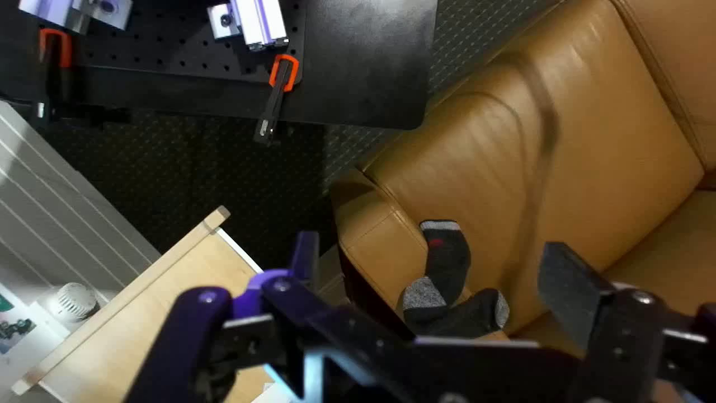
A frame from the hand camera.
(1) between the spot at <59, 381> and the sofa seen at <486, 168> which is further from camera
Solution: the sofa seen at <486, 168>
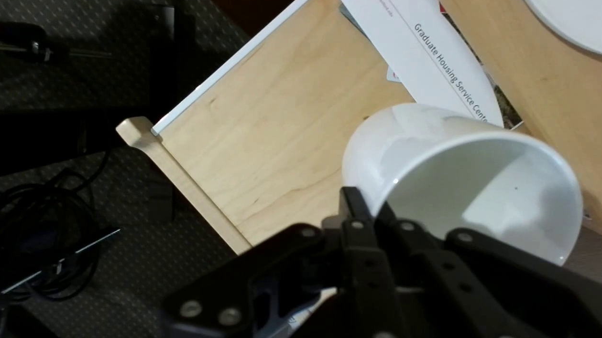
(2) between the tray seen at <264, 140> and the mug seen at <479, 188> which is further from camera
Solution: the tray
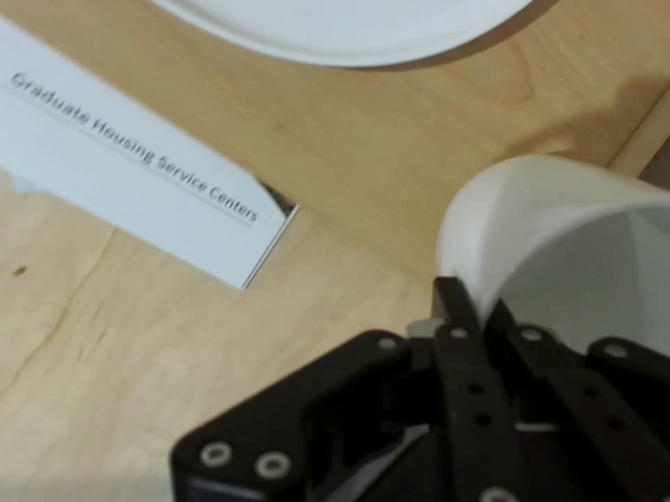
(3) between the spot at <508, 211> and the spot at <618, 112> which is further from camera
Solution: the spot at <618, 112>
